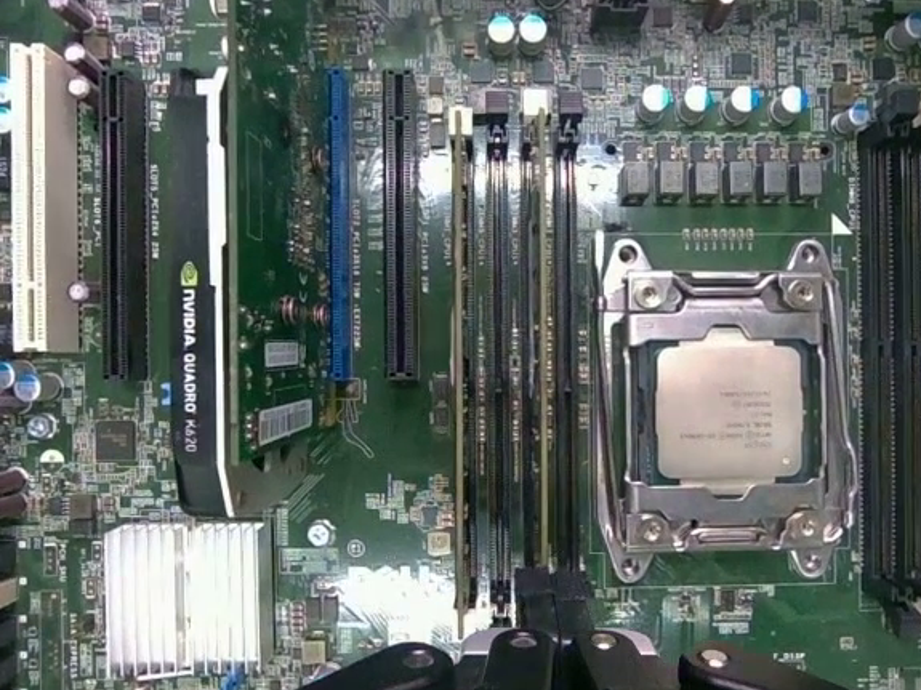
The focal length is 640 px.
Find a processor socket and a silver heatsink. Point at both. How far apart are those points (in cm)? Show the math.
Processor socket: pixel (729, 415), depth ≈ 18.5 cm
Silver heatsink: pixel (181, 594), depth ≈ 18.0 cm
Difference in the image plane ≈ 16.6 cm
Depth difference = 18.5 - 18.0 = 0.5 cm
Total distance = √(difference in the image plane² + depth difference²) = √(16.6² + 0.5²) = 16.6 cm
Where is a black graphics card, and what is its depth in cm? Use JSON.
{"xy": [201, 282], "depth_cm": 12.1}
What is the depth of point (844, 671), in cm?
19.3
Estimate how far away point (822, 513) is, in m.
0.188
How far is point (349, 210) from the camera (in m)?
0.191
